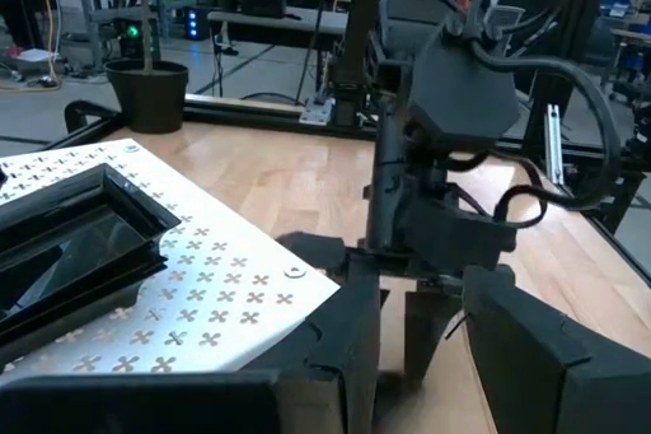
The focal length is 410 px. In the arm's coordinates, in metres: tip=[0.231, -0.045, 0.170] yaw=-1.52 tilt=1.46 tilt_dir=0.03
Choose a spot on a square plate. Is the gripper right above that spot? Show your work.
Square plate: at (46, 251)
Spot straight below the gripper: below the picture
Gap right in the picture ≈ -0.125 m
Gap up in the picture ≈ 0.032 m
Picture right, in the arm's axes = (cos(yaw), sin(yaw)) = (cos(-1.52), sin(-1.52)) = (0.051, -0.999)
Picture up, in the arm's axes = (-sin(yaw), cos(yaw)) = (0.999, 0.051)
Move = gap right * picture right + gap up * picture up = -0.125 * (0.051, -0.999) + 0.032 * (0.999, 0.051) = (0.026, 0.127) m
New position = tip + move = (0.231, -0.045) + (0.026, 0.127) = (0.257, 0.082) m
Distance to move = sqrt(0.026^2 + 0.127^2) = 0.130 m
Lined up (within 0.02 m)? 0.130 >= 0.02, so no
